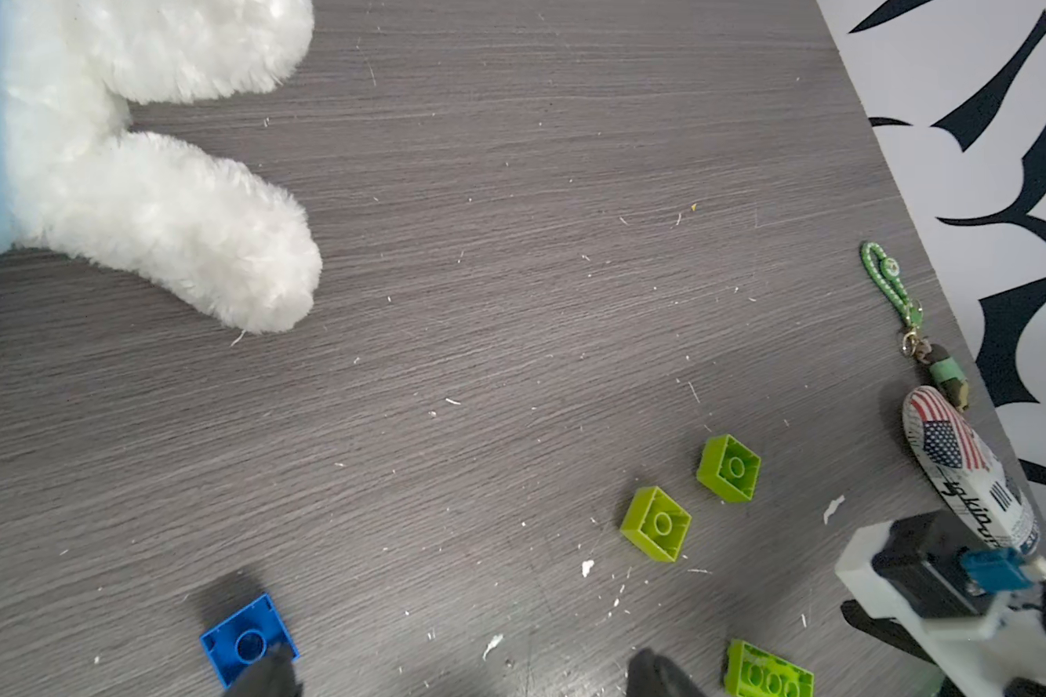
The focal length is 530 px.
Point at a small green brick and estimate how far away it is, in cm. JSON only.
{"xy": [728, 463], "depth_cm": 35.9}
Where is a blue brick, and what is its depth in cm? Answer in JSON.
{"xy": [252, 630], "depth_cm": 23.4}
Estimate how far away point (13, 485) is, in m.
0.234
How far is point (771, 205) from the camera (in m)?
0.478
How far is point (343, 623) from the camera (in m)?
0.268
